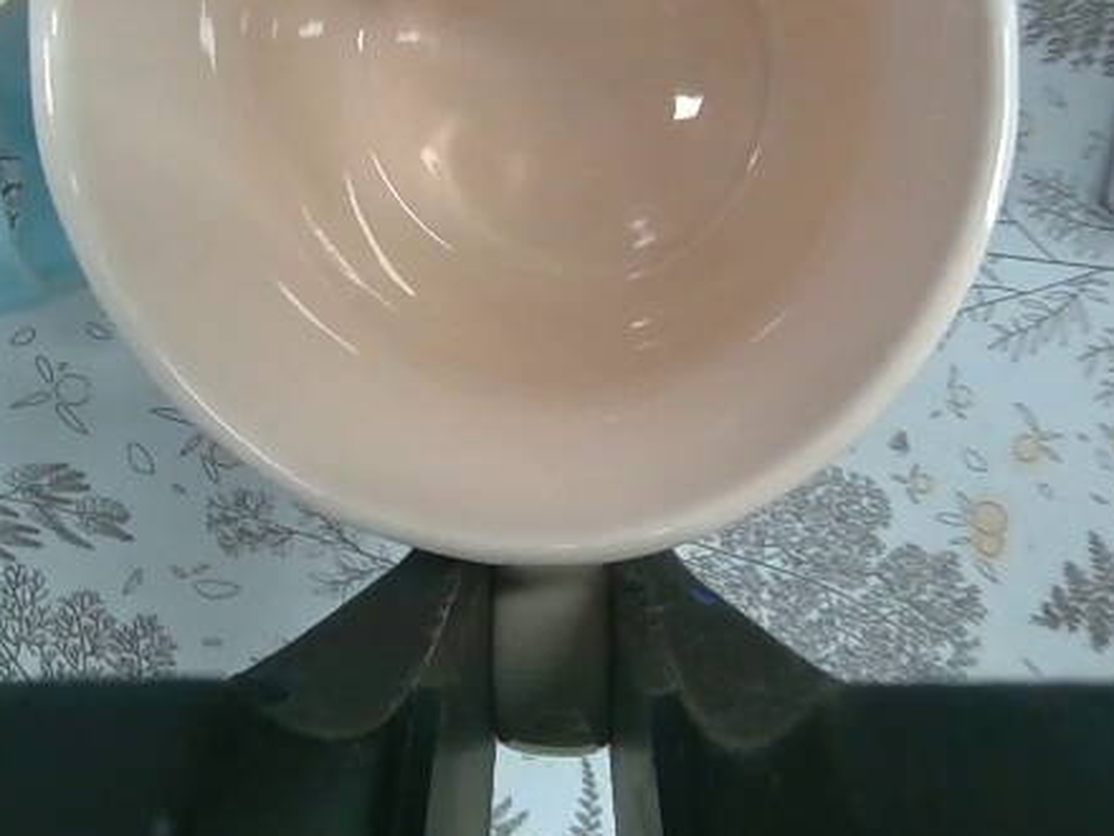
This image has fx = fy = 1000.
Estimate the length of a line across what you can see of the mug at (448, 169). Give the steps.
Physical size ~ 9.1 cm
Endpoints: (46, 169), (1006, 169)
Apparent size = 1006 - 46 = 960 px
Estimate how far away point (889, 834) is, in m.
0.03
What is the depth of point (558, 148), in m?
0.13
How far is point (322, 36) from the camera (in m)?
0.12
